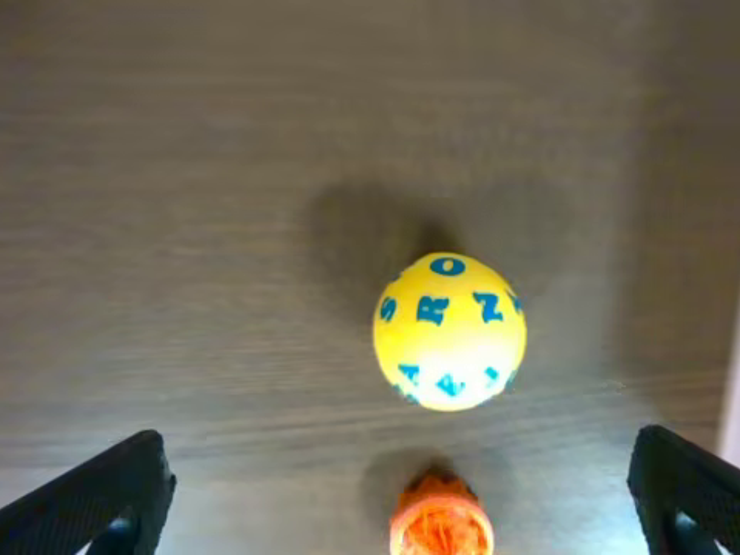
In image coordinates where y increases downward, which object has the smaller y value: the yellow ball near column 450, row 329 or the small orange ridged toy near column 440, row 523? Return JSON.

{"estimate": "the yellow ball"}

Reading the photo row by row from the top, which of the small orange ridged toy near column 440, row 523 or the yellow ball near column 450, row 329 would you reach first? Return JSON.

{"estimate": "the yellow ball"}

